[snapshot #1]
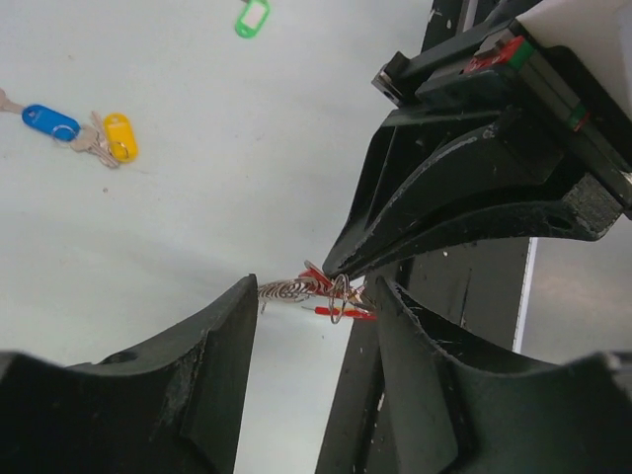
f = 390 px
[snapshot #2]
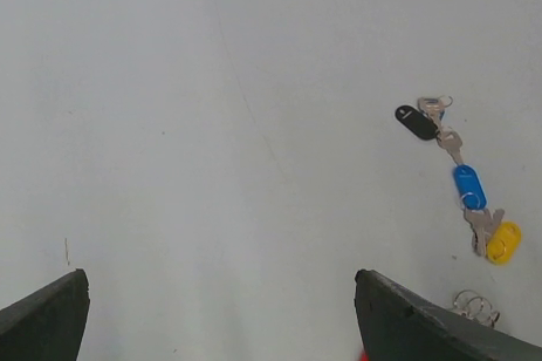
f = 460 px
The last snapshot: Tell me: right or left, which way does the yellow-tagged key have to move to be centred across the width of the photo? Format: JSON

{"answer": "left"}

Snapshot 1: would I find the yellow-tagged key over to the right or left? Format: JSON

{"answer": "left"}

